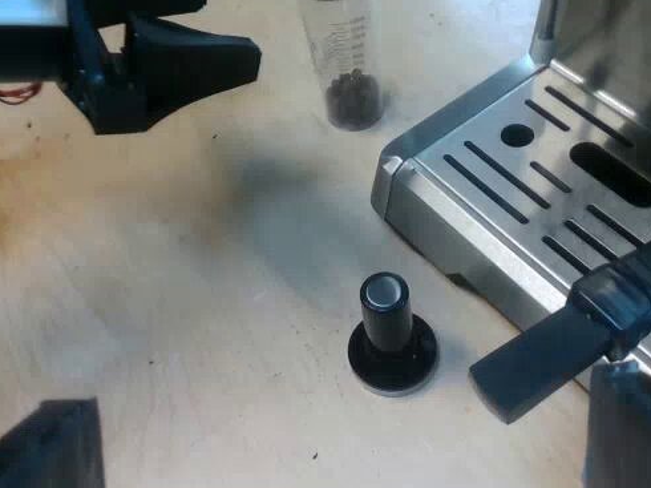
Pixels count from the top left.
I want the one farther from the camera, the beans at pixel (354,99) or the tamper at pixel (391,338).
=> The beans.
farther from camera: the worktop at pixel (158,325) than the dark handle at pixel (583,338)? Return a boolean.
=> True
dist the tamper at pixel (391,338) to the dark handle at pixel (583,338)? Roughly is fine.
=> Approx. 16 cm.
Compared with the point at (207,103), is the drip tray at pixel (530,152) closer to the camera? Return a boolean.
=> True
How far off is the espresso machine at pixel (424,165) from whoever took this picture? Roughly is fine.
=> Approx. 47 cm.
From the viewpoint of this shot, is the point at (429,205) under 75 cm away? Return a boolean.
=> True
